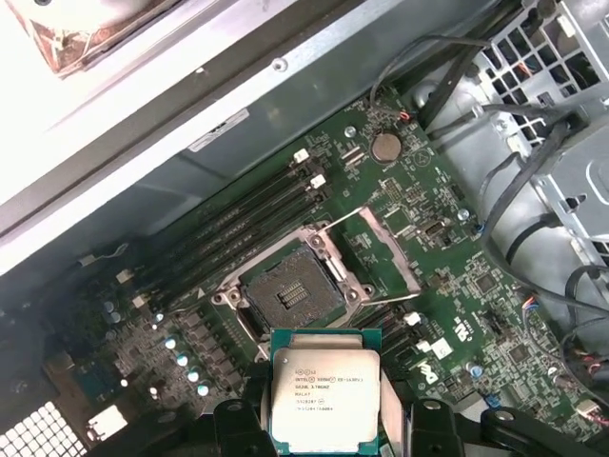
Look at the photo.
How far away from the viewer does the cpu at pixel (324, 395) sit? No need to be exact. Answer in a sentence.
Looking through the camera, the cpu at pixel (324, 395) is about 15 cm away.
For the log: distance between the spot at (339, 270) and the cpu at pixel (324, 395)? No need to be exact. Answer in a sentence.
A string stretched from the spot at (339, 270) to the cpu at pixel (324, 395) would measure 13 cm.
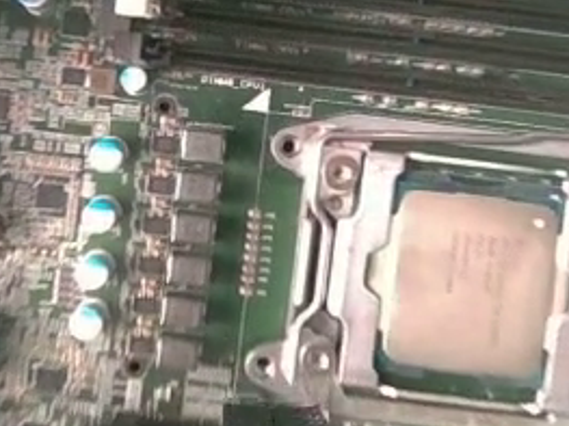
How far away from the viewer does the spot at (232, 195) sit? No need to be exact. Answer in a sentence.
Looking through the camera, the spot at (232, 195) is about 22 cm away.
For the log: distance between the spot at (215, 228) and the cpu at pixel (470, 284)? No need to be exact. Answer in a sentence.
A string stretched from the spot at (215, 228) to the cpu at pixel (470, 284) would measure 6 cm.
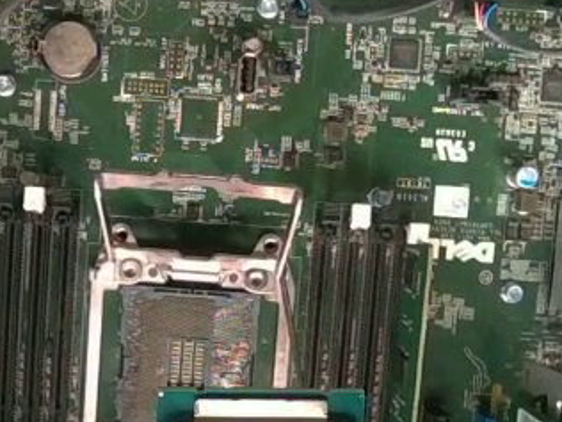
How far away from the viewer does the spot at (118, 47) sit? No need to be exact. Answer in a sentence.
Looking through the camera, the spot at (118, 47) is about 26 cm away.
For the log: distance between the socket at pixel (187, 342) and the spot at (203, 157)? No need to be exact. Answer in a sentence.
A string stretched from the socket at pixel (187, 342) to the spot at (203, 157) would measure 7 cm.
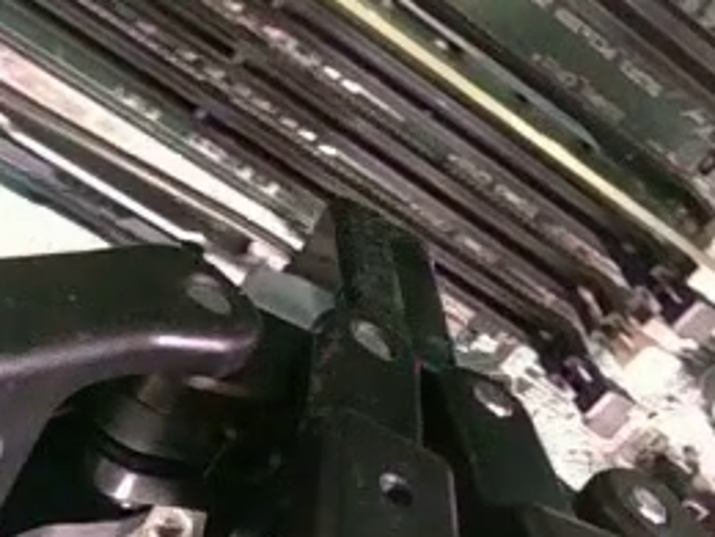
How far away from the viewer does the spot at (545, 83) sit? No need to be exact. Answer in a sentence.
Looking through the camera, the spot at (545, 83) is about 17 cm away.
For the log: distance between the spot at (705, 224) and the cpu at pixel (4, 221)? No need to be exact. Answer in a sentence.
A string stretched from the spot at (705, 224) to the cpu at pixel (4, 221) would measure 11 cm.
